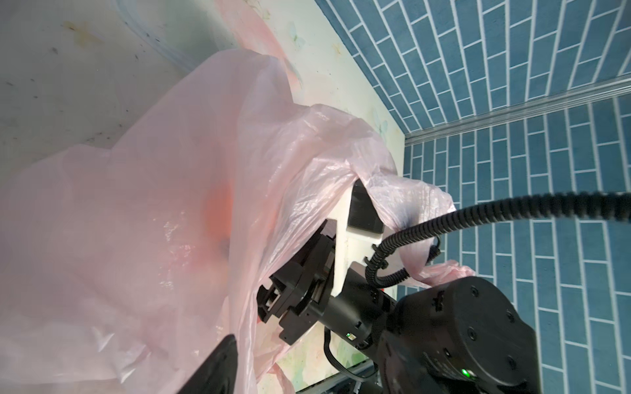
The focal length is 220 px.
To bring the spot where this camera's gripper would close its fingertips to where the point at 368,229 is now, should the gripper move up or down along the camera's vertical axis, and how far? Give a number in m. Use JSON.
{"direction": "up", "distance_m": 0.041}

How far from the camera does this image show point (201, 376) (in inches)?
2.73

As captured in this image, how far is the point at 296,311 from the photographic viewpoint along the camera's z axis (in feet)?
0.56

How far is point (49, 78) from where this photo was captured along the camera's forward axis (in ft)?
0.62

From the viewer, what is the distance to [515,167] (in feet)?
2.23

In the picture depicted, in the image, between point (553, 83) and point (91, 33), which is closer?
point (91, 33)

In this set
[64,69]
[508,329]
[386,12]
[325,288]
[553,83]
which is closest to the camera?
[508,329]

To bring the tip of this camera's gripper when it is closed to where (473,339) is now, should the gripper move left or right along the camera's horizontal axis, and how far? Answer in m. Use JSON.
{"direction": "right", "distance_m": 0.088}

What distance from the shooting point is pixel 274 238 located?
13.4cm

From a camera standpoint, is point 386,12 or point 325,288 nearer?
point 325,288

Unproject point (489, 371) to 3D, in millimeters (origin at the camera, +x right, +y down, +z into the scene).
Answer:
(92, 73, 111)

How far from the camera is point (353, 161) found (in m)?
0.13

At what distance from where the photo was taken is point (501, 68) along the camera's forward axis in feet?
1.91

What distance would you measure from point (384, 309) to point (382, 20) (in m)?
0.60

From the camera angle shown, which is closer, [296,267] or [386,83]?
[296,267]

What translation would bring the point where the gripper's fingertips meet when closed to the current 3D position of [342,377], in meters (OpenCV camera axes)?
(0.080, 0.278, 0.387)

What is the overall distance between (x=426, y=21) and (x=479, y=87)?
0.29 metres

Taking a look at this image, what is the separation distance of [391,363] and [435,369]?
0.07 meters

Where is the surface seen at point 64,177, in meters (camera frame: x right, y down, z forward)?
(-0.212, -0.032, 0.193)

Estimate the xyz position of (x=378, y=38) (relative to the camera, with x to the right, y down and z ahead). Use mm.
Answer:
(176, -410, 547)

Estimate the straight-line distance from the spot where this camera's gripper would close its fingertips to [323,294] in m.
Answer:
0.08

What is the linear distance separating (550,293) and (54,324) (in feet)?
3.08

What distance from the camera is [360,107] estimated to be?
0.60 metres

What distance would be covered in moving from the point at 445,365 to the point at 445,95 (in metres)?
0.80

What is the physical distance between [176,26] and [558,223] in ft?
3.02

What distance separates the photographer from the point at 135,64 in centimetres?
23.3

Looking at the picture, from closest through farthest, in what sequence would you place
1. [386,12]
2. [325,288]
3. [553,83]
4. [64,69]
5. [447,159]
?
1. [325,288]
2. [64,69]
3. [386,12]
4. [553,83]
5. [447,159]
